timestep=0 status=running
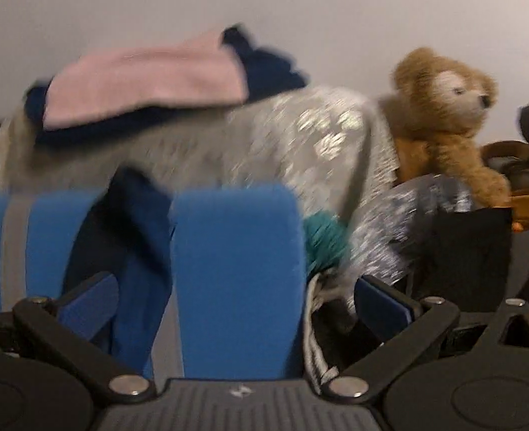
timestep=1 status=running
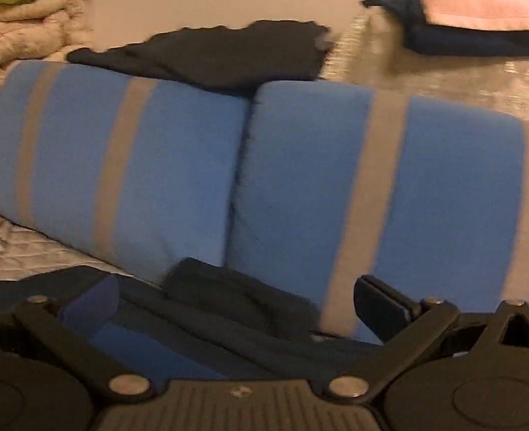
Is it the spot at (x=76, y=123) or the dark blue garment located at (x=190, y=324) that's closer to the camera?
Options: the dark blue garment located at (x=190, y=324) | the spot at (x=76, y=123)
the dark blue garment located at (x=190, y=324)
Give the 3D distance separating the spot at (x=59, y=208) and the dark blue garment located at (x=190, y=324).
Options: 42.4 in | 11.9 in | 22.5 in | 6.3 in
11.9 in
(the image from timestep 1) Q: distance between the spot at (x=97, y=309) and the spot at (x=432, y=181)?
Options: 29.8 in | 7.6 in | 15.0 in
15.0 in
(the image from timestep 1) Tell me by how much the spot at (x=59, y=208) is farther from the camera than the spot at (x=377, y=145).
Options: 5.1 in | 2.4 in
5.1 in
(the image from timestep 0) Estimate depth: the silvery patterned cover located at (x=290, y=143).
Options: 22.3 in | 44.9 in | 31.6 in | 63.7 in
22.3 in
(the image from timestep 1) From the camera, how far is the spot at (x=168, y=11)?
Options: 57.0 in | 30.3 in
30.3 in
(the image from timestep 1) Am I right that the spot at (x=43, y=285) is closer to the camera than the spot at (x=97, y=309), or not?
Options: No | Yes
No
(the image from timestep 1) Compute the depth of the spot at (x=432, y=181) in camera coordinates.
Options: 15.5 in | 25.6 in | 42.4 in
15.5 in
